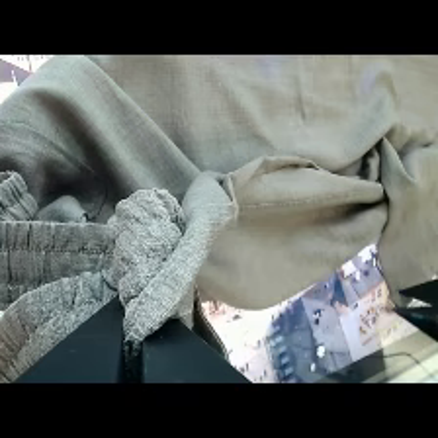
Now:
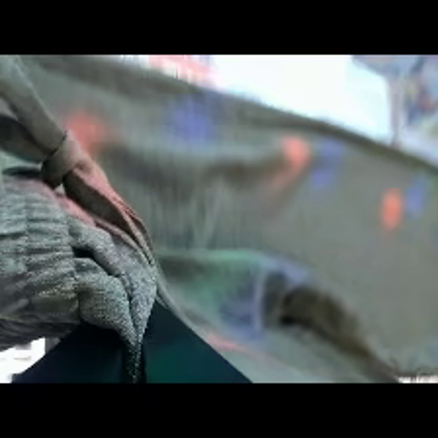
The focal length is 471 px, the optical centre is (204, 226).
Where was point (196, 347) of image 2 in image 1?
on the gripper
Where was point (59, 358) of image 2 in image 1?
on the gripper
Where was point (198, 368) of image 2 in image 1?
on the gripper
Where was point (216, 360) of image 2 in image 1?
on the gripper
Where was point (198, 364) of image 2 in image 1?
on the gripper
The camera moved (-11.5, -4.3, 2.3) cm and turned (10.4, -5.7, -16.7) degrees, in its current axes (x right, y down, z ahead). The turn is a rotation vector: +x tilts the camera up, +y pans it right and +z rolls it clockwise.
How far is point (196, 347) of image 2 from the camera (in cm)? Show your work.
Same point in image 1: it moves with the camera, so can't triangulate
Depth by eye ~ 11.8 cm
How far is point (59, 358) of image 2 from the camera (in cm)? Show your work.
Same point in image 1: it moves with the camera, so can't triangulate
Depth by eye ~ 10.8 cm
